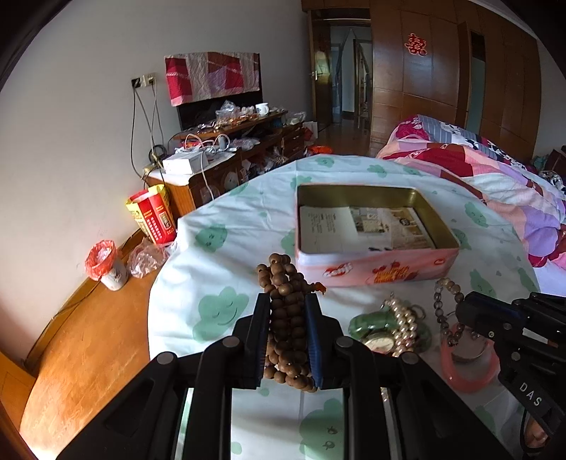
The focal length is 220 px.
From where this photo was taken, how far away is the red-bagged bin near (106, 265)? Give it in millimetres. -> 845 mm.
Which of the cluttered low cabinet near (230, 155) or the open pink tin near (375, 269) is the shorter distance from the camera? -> The open pink tin.
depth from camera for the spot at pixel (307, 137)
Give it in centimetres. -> 248.0 cm.
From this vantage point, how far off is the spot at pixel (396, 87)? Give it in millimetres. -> 2032 mm.
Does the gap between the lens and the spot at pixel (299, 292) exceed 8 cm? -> Yep.
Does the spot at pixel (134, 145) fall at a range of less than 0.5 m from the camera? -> Nope.
